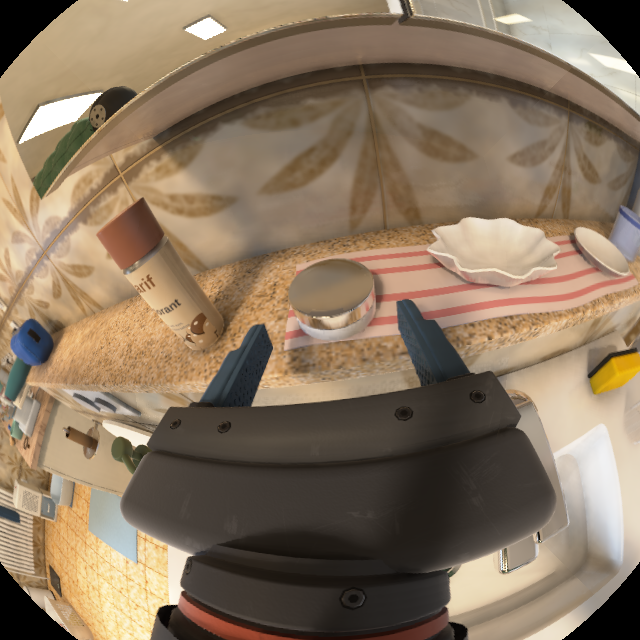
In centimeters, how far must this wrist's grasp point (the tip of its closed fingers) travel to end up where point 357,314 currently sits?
2.6

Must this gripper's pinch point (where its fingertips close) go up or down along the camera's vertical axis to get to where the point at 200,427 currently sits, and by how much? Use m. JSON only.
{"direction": "down", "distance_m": 0.030}

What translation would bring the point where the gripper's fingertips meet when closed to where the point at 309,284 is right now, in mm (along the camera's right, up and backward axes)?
(-16, 32, -38)

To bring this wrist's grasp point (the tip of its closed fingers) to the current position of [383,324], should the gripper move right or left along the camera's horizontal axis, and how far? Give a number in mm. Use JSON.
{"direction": "right", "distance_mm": 43}

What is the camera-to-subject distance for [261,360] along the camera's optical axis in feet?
0.457

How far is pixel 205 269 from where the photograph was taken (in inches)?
12.56

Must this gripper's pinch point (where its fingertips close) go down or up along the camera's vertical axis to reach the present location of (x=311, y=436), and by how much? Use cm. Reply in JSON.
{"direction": "down", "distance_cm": 2.5}

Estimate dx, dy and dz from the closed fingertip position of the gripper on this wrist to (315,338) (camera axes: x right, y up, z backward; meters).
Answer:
(-0.011, -0.011, -0.042)

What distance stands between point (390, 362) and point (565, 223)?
0.397 m

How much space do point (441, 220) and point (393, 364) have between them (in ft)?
0.701

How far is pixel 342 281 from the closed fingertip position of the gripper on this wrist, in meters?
0.047

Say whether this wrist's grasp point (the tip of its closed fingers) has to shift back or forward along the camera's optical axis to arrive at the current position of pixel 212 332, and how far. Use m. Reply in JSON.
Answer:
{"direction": "forward", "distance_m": 0.059}

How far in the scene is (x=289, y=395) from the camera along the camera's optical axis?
251mm

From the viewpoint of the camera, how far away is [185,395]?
10.25 inches

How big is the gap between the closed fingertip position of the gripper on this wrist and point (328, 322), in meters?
0.016

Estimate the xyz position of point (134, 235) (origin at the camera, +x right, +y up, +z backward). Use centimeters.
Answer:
(-12.9, 5.9, -12.6)

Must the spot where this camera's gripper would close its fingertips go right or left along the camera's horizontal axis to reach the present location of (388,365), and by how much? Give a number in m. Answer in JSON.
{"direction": "right", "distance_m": 0.044}

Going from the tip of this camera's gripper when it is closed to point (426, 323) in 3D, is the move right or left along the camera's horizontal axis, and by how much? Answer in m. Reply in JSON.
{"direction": "right", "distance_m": 0.045}

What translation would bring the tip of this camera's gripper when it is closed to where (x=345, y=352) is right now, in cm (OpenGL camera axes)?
(1.2, -2.1, -2.9)

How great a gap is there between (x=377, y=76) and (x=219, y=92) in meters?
0.148
